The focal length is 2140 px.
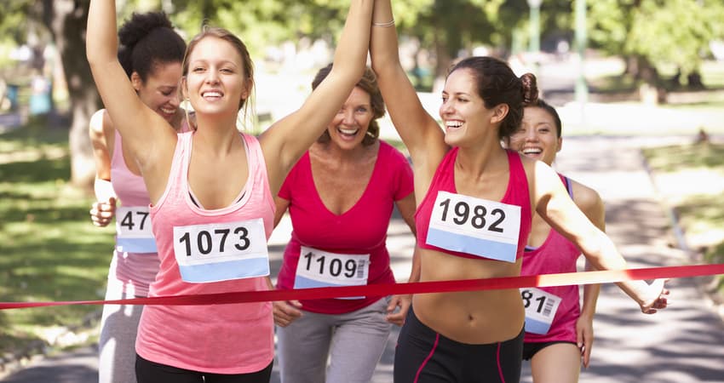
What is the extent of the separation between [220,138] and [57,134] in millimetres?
55749

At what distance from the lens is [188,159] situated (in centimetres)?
675

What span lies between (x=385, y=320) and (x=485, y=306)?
1.57 m

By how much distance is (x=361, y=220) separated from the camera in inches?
346

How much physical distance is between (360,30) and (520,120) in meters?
0.89

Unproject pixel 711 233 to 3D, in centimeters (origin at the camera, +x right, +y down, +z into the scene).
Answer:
(405, 49, 2475)

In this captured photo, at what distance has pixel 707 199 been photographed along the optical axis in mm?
30544

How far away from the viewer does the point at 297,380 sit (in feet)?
30.2

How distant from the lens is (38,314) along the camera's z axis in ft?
57.8

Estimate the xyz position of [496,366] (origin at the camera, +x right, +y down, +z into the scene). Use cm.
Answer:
(48, 62, 758)

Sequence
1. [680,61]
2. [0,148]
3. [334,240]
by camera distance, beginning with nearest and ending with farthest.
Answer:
[334,240] < [0,148] < [680,61]

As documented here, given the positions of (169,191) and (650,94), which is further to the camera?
(650,94)

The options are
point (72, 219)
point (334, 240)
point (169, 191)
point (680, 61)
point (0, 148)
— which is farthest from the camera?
point (680, 61)

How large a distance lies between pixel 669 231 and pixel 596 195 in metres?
17.6

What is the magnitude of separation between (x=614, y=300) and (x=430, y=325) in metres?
11.8

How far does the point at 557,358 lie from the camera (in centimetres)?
879

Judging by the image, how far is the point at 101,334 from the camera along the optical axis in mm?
8572

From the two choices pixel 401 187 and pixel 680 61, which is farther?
pixel 680 61

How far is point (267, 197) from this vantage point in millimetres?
6761

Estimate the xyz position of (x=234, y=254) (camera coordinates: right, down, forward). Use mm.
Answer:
(-402, 200, 6742)

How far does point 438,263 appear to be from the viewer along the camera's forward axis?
295 inches

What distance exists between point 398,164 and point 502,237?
1.78 meters

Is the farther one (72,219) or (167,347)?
(72,219)
